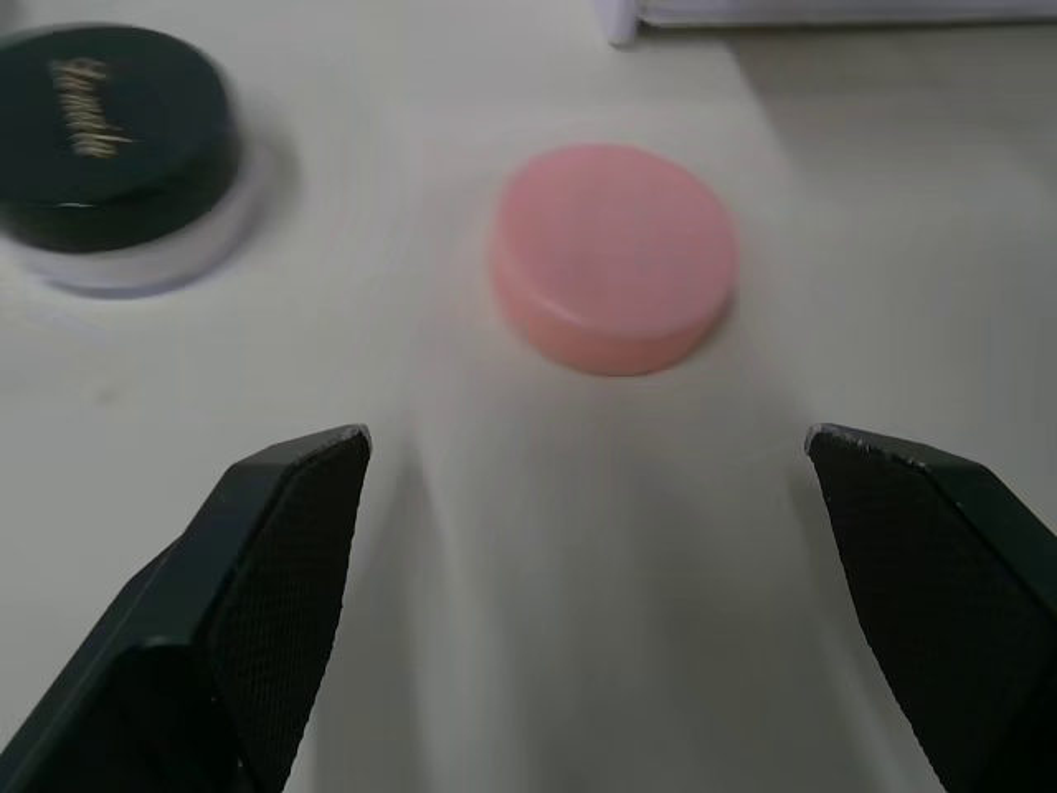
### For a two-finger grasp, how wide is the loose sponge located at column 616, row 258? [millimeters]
52

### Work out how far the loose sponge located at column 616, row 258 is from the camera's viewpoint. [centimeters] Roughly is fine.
13

